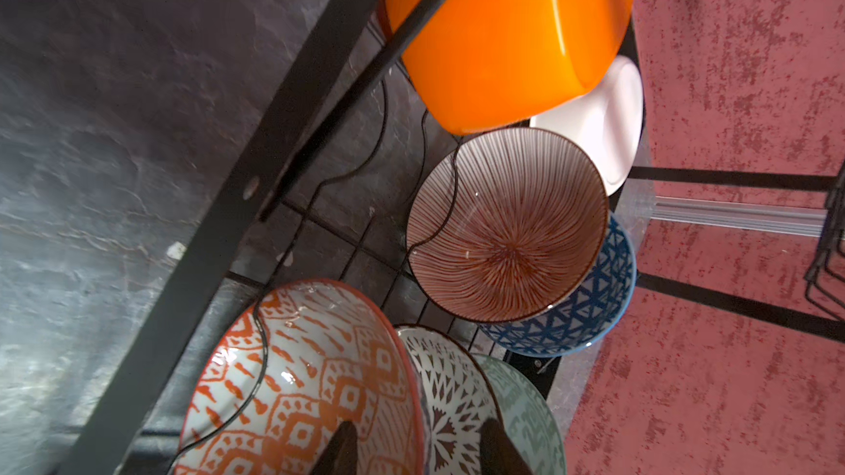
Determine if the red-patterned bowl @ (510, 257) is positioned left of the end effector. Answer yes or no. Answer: no
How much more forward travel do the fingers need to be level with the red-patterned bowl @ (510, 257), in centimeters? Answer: about 13.8 centimeters
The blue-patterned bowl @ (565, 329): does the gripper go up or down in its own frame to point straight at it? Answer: down
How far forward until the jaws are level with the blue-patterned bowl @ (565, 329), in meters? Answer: about 0.113 meters
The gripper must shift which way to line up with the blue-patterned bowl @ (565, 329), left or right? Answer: right
